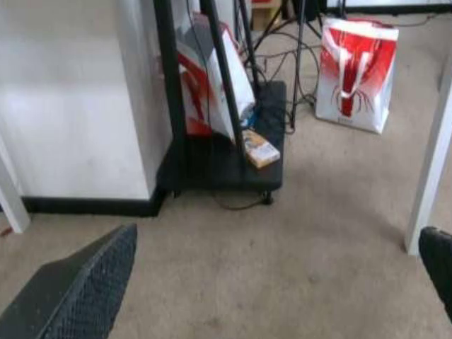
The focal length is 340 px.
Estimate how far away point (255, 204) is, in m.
1.127
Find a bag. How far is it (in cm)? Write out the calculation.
Location: (358, 47)
Edges: (320, 70), (392, 78)
Span in pixels = √((392 − 320)² + (78 − 70)²) = 72 px
True span ≈ 27.9 cm
Depth = focal length × true span ÷ span in pixels = 340 × 27.9 ÷ 72 = 131.8 cm
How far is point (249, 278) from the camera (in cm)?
92.4
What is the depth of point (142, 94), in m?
1.013
